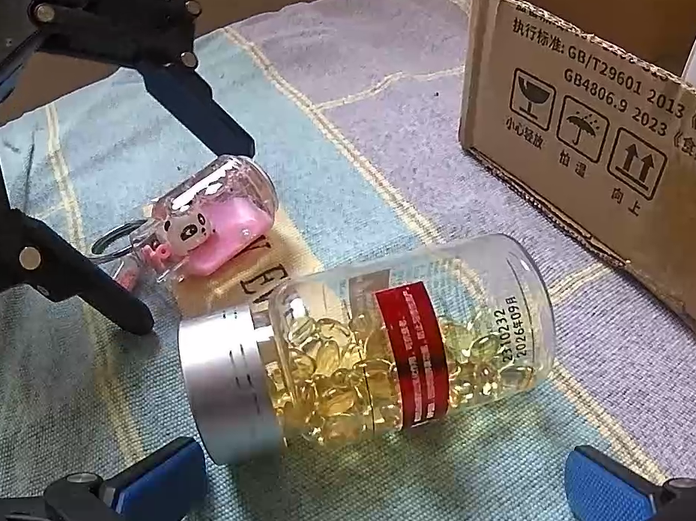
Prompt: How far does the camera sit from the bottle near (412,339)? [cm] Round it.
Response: ~13 centimeters

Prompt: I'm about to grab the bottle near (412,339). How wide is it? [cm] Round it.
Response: ~4 centimeters

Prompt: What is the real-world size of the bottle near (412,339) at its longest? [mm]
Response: ~94 millimeters

